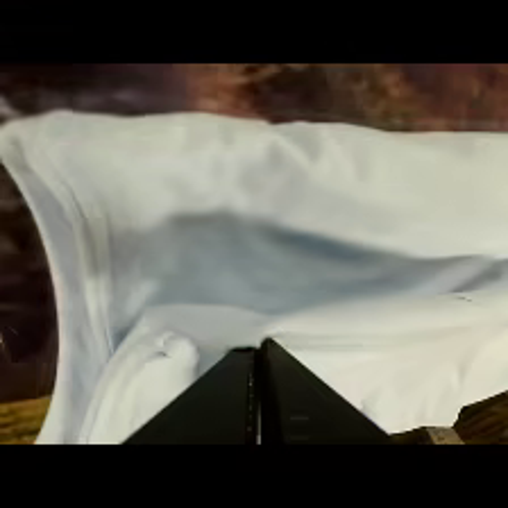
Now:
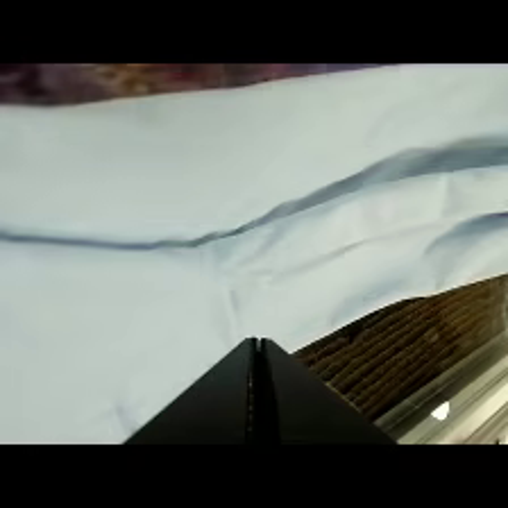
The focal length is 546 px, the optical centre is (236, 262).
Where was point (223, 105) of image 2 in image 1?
out of view
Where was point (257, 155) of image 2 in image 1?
out of view
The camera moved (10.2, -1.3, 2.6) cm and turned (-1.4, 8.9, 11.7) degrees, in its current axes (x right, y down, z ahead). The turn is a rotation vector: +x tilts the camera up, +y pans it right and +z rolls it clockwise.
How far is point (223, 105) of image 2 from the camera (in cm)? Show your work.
Match in image 1: out of view, so can't triangulate
Depth by eye ≈ 28.9 cm
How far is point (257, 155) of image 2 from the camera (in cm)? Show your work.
Match in image 1: out of view, so can't triangulate
Depth by eye ≈ 31.6 cm
